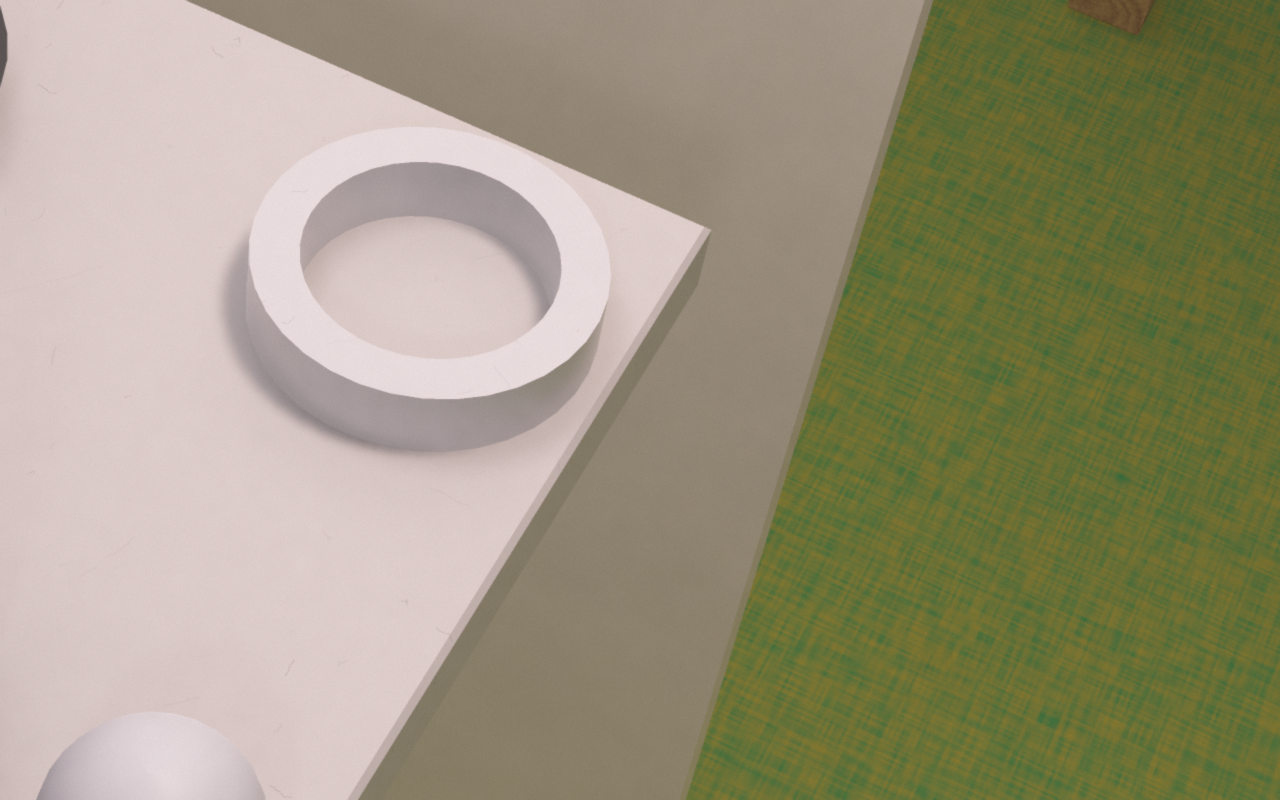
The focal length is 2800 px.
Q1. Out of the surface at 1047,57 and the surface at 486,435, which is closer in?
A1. The surface at 486,435.

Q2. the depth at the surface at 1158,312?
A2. 203.1 centimetres.

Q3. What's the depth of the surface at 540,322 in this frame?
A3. 80.1 centimetres.

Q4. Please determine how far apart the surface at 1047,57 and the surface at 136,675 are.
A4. 155.5 centimetres.

